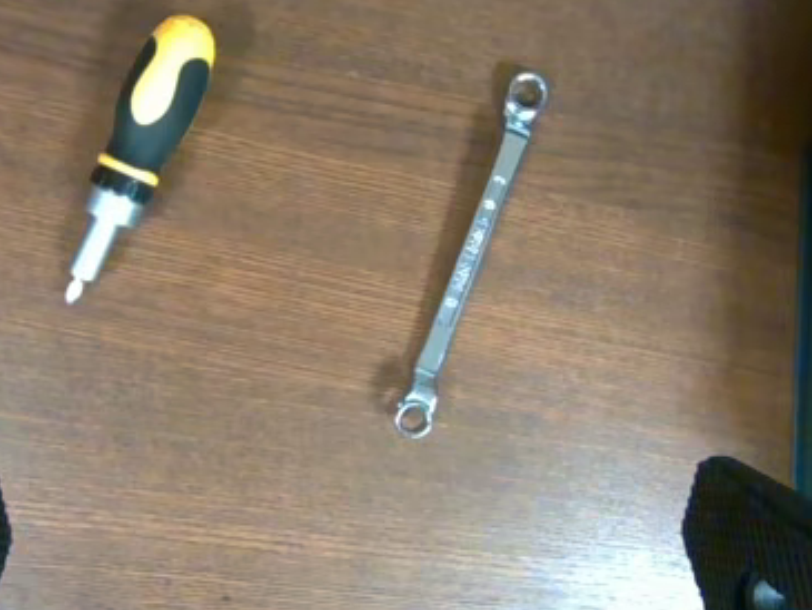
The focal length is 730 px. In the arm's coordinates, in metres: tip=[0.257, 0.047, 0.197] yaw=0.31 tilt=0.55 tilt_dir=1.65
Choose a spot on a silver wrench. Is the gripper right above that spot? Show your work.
Silver wrench: at (523, 101)
Going straight down, the gripper lands at: (277, 365)
Offset right in the image ≈ 0.108 m
Offset up in the image ≈ 0.118 m
Image right, in the arm's axes = (cos(yaw), sin(yaw)) = (cos(0.31), sin(0.31)) = (0.952, 0.305)
Image up, in the arm's axes = (-sin(yaw), cos(yaw)) = (-0.305, 0.952)
Move = offset right × image right + offset up × image up = 0.108 × (0.952, 0.305) + 0.118 × (-0.305, 0.952) = (0.067, 0.145) m
Target = tip + move = (0.257, 0.047) + (0.067, 0.145) = (0.324, 0.192) m
Distance to move = √(0.067² + 0.145²) = 0.160 m
Lined up (within 0.02 m)? 0.160 ≥ 0.02, so no
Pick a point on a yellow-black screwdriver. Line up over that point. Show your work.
Yellow-black screwdriver: at (167, 79)
Going straight down, the gripper lands at: (277, 365)
Offset right in the image ≈ -0.045 m
Offset up in the image ≈ 0.109 m
Image right, in the arm's axes = (cos(yaw), sin(yaw)) = (cos(0.31), sin(0.31)) = (0.952, 0.305)
Image up, in the arm's axes = (-sin(yaw), cos(yaw)) = (-0.305, 0.952)
Move = offset right × image right + offset up × image up = -0.045 × (0.952, 0.305) + 0.109 × (-0.305, 0.952) = (-0.076, 0.090) m
Target = tip + move = (0.257, 0.047) + (-0.076, 0.090) = (0.181, 0.137) m
Distance to move = √((-0.076)² + 0.090²) = 0.118 m
Lined up before moving (within 0.02 m)? 0.118 ≥ 0.02, so no
